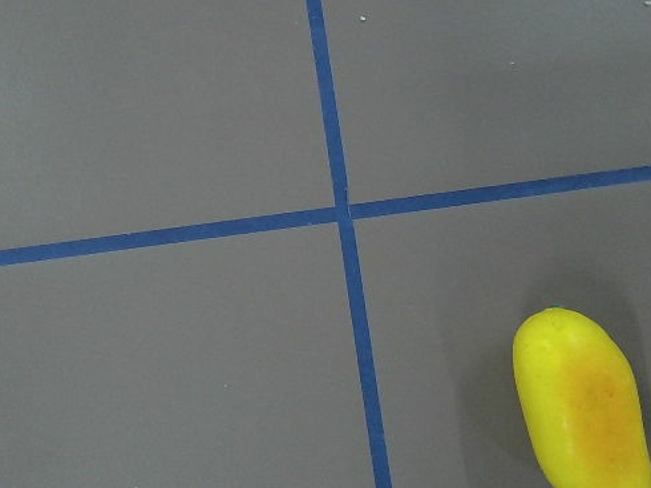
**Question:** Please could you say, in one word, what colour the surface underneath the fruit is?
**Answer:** Grey

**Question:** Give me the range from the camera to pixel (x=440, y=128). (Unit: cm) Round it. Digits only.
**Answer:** 40

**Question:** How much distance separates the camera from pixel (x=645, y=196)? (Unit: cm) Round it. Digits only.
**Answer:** 41

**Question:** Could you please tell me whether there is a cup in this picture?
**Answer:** No, there isn't.

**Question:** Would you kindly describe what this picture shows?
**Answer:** A yellow, mango-like fruit with an orange patch lies on a grey surface marked with crossing blue lines.

